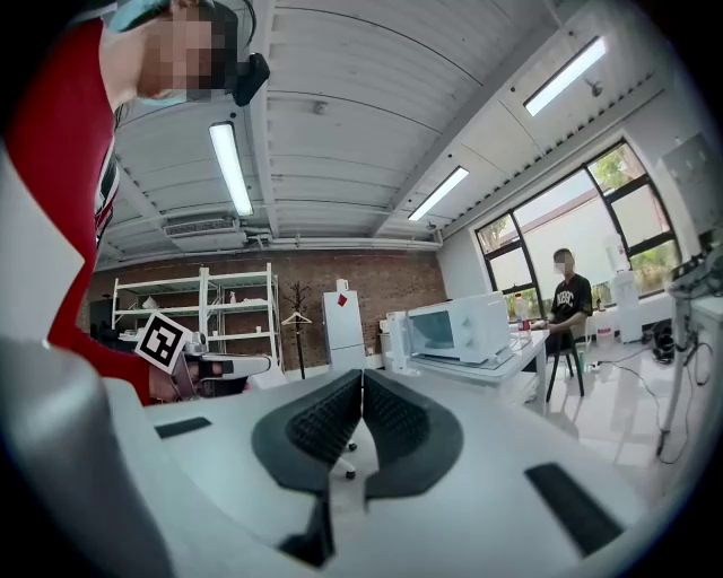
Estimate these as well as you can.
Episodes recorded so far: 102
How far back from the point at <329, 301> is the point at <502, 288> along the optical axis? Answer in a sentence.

I'd say 1.5 ft.

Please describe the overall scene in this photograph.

The view is a wide-angle one from a gripper with dark, textured fingers, inside a bright room with a brick wall, white shelving and large windows. A person in a red and white top stands close by on the left, and another person in a black shirt sits near the windows on the right. A white microwave with its door open rests on a white table.

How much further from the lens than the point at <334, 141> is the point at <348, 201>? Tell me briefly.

Roughly 3.3 ft.

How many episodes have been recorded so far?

102 episodes

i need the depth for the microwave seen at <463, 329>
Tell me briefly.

1.9 ft.

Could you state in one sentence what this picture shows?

The picture shows a fisheye view past dark gripper fingers into a room containing two people, a microwave on a table, shelves and a refrigerator-like white cabinet.

